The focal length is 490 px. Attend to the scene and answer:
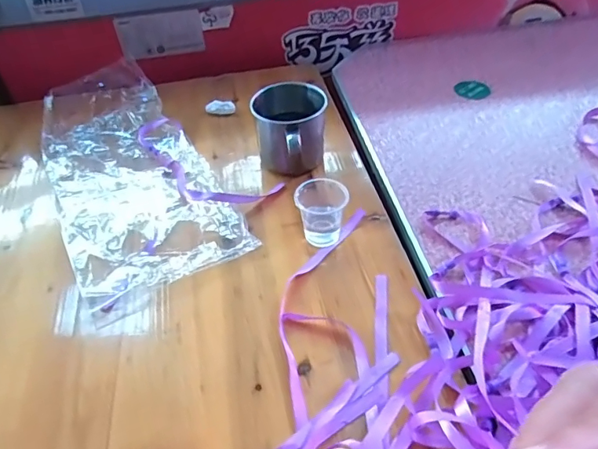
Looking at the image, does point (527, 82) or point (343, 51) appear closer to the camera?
point (527, 82)

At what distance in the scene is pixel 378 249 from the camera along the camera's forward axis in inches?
19.07

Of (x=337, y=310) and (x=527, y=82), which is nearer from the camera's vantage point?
(x=337, y=310)

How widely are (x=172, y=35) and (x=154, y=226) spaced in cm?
37.4

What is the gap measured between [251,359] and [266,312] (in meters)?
0.047

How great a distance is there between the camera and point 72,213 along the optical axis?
0.521m

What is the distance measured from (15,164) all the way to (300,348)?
461mm

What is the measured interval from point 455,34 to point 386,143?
1.117ft

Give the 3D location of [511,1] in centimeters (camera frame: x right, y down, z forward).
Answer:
(34.2, -36.0, 79.6)

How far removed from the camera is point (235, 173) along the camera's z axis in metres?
0.580

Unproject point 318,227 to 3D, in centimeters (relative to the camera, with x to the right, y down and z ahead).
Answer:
(1.9, 0.3, 48.7)

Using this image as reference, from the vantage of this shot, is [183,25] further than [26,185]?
Yes

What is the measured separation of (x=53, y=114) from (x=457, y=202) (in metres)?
0.534

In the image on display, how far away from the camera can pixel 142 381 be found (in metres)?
0.390

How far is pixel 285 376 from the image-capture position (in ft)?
1.268

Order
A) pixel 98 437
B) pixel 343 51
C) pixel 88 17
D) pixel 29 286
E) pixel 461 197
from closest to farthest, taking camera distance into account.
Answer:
pixel 98 437, pixel 29 286, pixel 461 197, pixel 88 17, pixel 343 51

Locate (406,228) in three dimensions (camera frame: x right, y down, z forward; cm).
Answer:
(10.9, 0.4, 49.9)

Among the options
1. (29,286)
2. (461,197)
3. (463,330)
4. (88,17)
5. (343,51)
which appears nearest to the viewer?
(463,330)

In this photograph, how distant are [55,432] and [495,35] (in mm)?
824

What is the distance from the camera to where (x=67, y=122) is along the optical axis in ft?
2.178

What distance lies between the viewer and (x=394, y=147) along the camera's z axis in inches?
23.48

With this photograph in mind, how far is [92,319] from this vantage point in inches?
16.94

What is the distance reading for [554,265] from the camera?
0.455 meters
